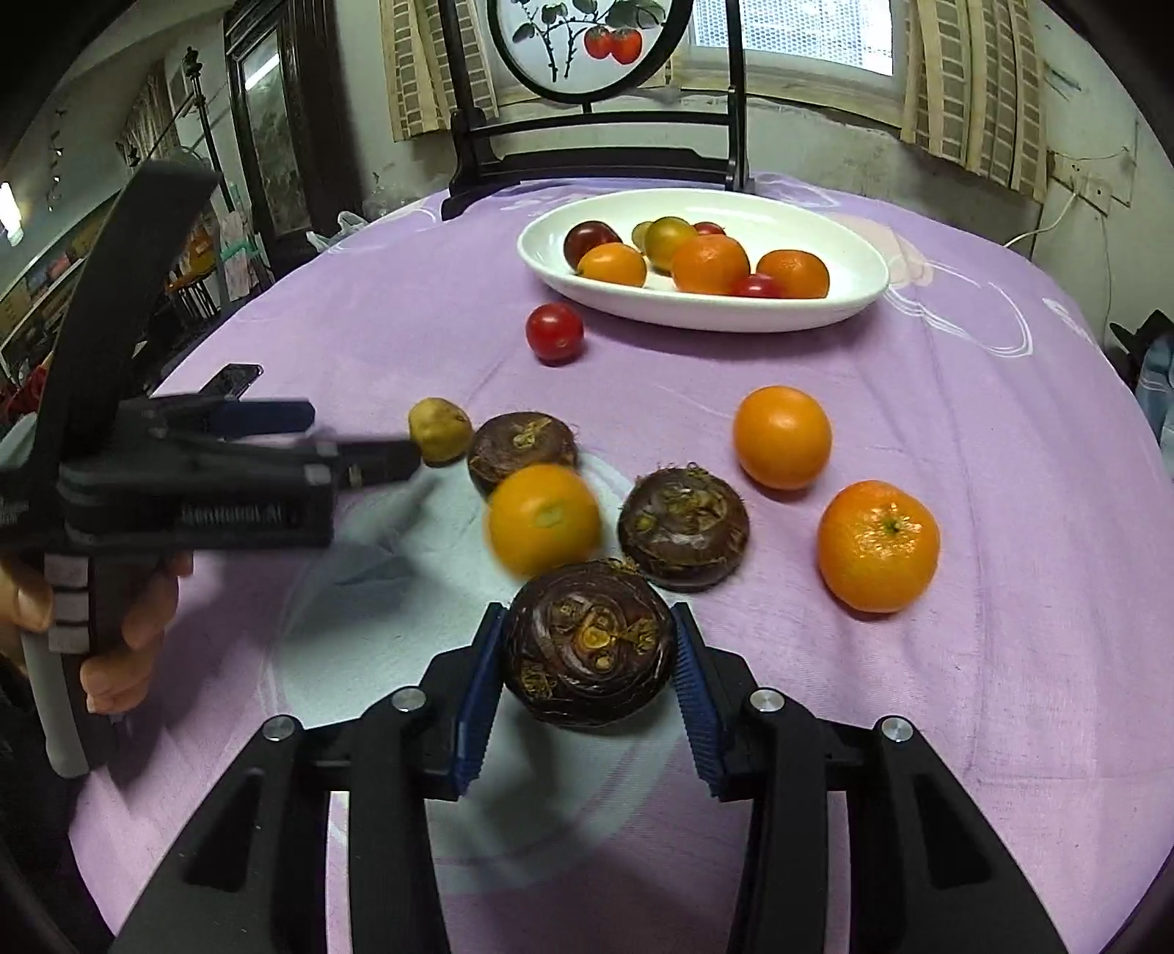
To stop the red tomato at pixel (552,326) from being pushed sideways into the smooth orange fruit at pixel (780,425), which side of the red tomato at pixel (552,326) should a stopper go on, right or left, as the camera sees it?
Answer:
Right.
If the arm must stay on the far side of the smooth orange fruit at pixel (780,425) from the red tomato at pixel (552,326), which side of the smooth orange fruit at pixel (780,425) should it be on, left or right?
Answer:
Right.
If the camera's far clipping plane were pulled steadily inward, which of the smooth orange fruit at pixel (780,425) or the red tomato at pixel (552,326) would get clipped first?
Answer:
The red tomato.
